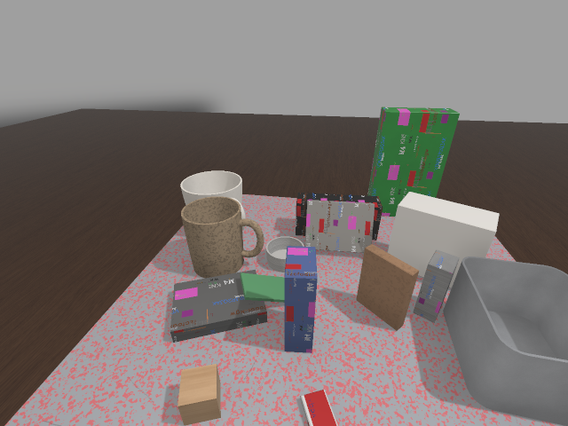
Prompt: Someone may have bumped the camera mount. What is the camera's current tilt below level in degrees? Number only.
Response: 30

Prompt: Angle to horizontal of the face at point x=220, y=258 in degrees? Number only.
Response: 88

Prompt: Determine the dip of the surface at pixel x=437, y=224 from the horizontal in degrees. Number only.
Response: 90

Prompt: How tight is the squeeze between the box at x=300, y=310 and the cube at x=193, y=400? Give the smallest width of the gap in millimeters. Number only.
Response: 69

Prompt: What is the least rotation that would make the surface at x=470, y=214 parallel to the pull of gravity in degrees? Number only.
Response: 90

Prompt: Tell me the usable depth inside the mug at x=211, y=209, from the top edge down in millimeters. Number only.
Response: 87

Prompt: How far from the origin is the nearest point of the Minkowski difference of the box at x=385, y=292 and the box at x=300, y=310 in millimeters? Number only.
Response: 65

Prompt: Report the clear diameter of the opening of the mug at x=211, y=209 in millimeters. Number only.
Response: 73

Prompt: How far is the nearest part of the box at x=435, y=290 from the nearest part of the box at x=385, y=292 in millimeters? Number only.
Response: 26

